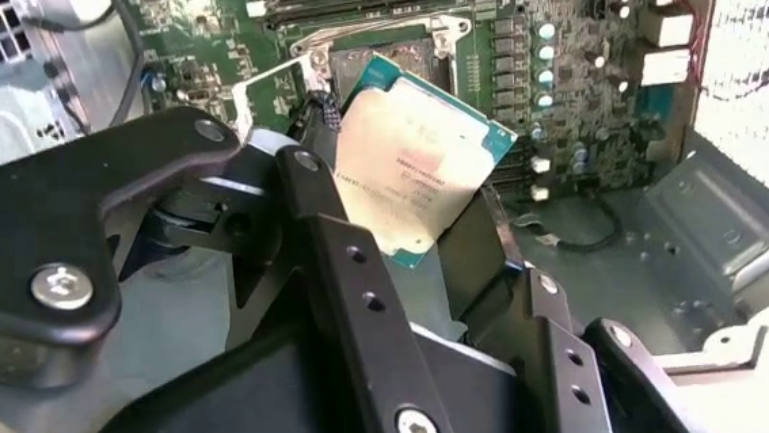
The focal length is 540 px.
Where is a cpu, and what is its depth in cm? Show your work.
Position in the image: (417, 173)
Edges: (339, 126), (466, 203)
Size in pixels = √((466 - 339)² + (203 - 126)²) = 149 px
True size ≈ 4.4 cm
Distance = focal length · true size / size in pixels = 540 · 4.4 / 149 = 15.9 cm
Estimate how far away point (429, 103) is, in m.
0.142
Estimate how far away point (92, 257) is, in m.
0.070
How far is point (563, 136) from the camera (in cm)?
33.3
